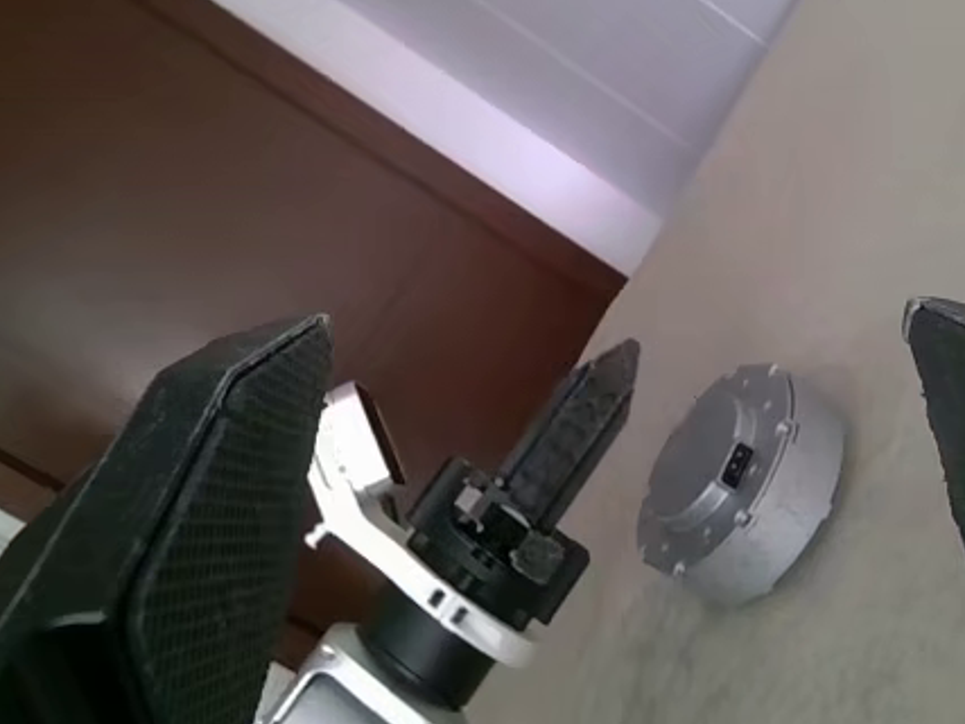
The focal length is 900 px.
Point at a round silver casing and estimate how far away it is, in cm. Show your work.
Position in the image: (744, 473)
Opposite edges: (678, 577), (809, 388)
Size in the image = sqrt((809 - 678)^2 + (577 - 388)^2) = 230 px
Real size ≈ 8.6 cm
Distance from the camera = focal length * real size / size in the image = 900 * 8.6 / 230 = 33.7 cm
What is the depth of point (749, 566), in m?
0.318
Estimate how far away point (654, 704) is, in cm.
35.5
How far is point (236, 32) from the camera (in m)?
1.128
